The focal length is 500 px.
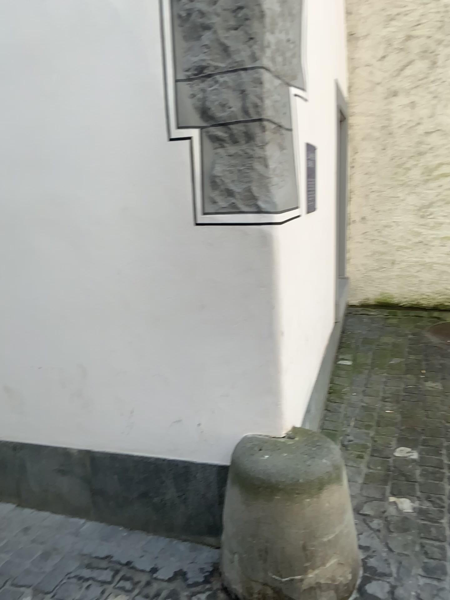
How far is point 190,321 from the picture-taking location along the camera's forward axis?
1.77 meters

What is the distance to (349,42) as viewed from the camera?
4.35m

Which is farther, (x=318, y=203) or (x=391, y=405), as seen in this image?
(x=391, y=405)

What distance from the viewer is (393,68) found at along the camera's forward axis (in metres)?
4.22

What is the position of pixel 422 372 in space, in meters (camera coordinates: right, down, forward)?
(1.27, 0.48, 3.23)

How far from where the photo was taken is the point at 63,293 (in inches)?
78.3

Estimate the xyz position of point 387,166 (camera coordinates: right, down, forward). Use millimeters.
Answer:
(1404, -1151, 4367)

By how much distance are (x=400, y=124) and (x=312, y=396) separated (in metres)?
2.75

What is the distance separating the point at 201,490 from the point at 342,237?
273 centimetres

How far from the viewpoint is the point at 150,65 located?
1618 millimetres

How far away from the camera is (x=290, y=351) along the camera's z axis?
1780mm

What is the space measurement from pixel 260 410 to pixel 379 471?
838 mm

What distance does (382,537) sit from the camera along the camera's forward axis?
6.02 ft

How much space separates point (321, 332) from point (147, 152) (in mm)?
1203

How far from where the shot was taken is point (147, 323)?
184cm

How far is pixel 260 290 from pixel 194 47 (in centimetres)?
79

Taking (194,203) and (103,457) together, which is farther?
(103,457)

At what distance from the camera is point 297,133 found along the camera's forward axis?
1.90 meters

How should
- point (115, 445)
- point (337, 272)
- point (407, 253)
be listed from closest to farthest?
point (115, 445) < point (337, 272) < point (407, 253)

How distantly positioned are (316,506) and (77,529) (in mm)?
1142

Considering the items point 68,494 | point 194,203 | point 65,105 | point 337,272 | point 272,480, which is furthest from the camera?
point 337,272

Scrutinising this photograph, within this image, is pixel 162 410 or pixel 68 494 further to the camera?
pixel 68 494

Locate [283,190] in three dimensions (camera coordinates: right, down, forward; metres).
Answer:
(0.20, -0.38, 1.74)
